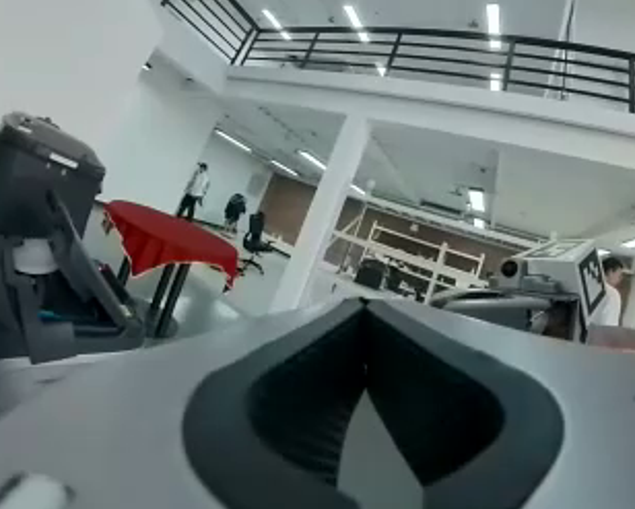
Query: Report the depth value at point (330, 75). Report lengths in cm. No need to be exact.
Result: 299
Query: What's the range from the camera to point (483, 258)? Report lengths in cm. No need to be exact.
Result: 671
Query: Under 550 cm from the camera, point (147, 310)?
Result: Yep.
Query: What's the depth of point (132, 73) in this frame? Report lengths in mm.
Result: 1840
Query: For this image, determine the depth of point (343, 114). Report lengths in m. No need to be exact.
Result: 2.95
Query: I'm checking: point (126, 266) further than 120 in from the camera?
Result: Nope.
